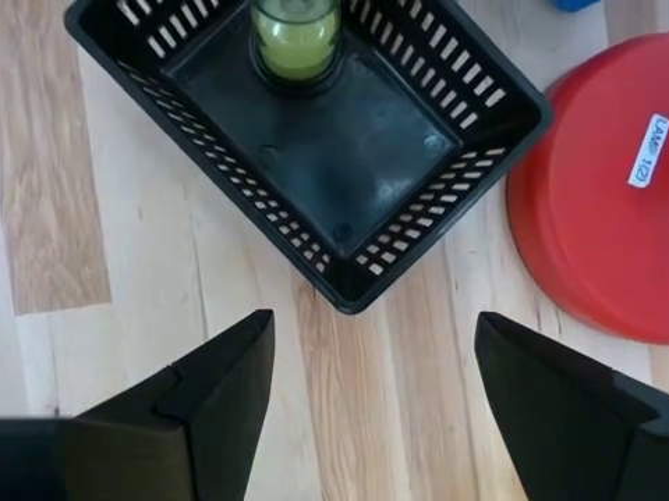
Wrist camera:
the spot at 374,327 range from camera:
22.4 centimeters
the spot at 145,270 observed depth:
21.9 centimeters
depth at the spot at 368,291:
16.9 centimeters
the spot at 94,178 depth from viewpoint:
21.8 centimeters
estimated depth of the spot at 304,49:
19.1 centimeters
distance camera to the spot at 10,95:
21.6 centimeters
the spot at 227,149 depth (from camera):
21.5 centimeters
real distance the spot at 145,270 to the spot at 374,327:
11.5 centimeters
